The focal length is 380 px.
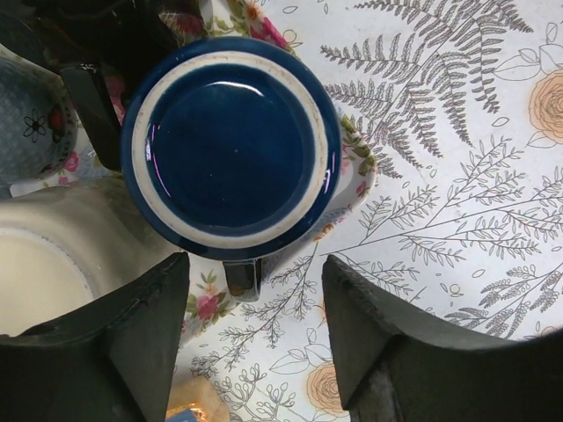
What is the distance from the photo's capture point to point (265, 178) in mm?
138

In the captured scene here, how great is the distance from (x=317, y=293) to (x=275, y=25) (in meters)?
0.158

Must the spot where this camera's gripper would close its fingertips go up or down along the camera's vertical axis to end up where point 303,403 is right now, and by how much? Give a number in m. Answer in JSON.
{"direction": "down", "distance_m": 0.106}

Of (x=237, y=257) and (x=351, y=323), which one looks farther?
(x=237, y=257)

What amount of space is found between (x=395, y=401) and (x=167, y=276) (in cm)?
7.2

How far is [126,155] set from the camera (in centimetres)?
13.4

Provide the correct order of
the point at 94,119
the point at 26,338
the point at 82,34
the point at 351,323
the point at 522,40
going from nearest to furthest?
the point at 26,338, the point at 351,323, the point at 82,34, the point at 94,119, the point at 522,40

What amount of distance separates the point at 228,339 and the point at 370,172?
5.35 inches

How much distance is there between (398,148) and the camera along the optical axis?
8.79 inches

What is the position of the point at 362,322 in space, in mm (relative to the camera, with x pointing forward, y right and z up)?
(91, 19, -26)

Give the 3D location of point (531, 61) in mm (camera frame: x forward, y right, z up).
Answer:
(218, 139, 83)

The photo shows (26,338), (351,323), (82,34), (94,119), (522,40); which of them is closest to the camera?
(26,338)

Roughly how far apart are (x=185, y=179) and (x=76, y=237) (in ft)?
0.158

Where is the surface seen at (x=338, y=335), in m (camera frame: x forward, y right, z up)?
(0.118, 0.017, -0.039)

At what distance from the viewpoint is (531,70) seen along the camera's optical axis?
0.716 feet

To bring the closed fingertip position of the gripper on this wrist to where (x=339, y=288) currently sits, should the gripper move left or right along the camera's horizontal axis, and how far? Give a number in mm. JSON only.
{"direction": "right", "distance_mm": 29}

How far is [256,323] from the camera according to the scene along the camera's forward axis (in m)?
0.238

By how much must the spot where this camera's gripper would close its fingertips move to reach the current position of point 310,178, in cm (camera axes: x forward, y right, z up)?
(-1.3, 2.1, 3.2)

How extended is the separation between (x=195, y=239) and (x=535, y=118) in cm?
20.5

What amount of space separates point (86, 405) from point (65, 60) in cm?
11.9

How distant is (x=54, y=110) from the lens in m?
0.193

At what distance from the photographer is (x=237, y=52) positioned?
128 millimetres

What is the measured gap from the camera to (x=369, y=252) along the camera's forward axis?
0.233 meters

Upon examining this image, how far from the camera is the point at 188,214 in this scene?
13.7 cm

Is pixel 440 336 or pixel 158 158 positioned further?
pixel 158 158

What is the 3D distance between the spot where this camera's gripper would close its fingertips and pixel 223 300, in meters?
0.085
